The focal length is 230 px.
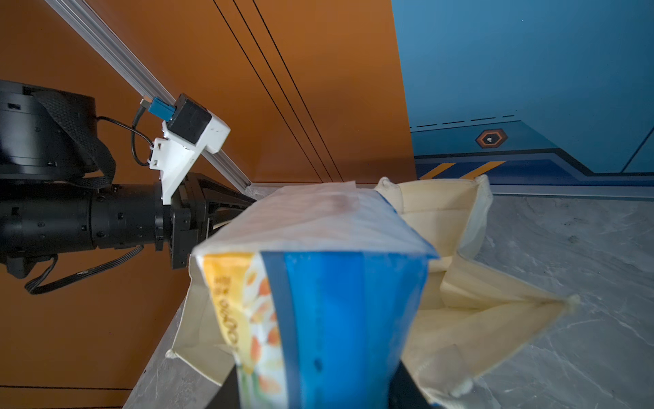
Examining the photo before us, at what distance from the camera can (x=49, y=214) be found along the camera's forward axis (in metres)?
0.18

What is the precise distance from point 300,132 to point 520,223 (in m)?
0.49

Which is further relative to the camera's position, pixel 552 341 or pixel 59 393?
pixel 59 393

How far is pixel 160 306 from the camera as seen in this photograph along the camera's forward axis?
65.8 centimetres

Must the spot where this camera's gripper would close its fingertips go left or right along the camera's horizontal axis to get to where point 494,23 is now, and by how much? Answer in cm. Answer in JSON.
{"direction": "right", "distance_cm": 22.4}

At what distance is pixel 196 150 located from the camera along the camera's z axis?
0.22m

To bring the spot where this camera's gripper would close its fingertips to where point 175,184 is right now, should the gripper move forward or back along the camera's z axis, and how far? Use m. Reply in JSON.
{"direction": "forward", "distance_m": 0.123}

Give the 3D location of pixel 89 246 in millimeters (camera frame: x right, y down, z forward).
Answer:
(-204, 38, 202)

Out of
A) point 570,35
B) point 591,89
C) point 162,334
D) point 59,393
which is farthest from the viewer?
point 162,334

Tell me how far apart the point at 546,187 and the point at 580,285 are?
0.17 metres

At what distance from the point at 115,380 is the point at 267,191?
0.60 meters

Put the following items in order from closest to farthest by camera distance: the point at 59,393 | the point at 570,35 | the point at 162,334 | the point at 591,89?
the point at 570,35, the point at 591,89, the point at 59,393, the point at 162,334

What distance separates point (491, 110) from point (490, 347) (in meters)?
0.36

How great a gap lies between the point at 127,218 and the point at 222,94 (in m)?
0.45

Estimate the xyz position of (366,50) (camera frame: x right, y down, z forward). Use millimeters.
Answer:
(75, -228, 375)

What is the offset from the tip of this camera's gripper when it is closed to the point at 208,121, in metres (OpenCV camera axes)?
(-0.105, -0.120, 0.120)

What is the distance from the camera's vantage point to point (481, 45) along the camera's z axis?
31.7 cm

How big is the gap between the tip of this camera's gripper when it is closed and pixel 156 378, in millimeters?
711

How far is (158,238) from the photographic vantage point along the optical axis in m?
0.22

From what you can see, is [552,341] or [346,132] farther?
[346,132]

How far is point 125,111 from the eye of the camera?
585 mm

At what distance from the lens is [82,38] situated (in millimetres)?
513

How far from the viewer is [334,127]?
535 millimetres

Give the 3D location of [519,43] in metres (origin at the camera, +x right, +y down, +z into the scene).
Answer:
(0.263, -0.194, 0.302)

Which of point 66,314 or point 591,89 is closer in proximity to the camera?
point 591,89

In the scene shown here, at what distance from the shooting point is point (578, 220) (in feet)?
1.27

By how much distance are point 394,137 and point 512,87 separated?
0.20 metres
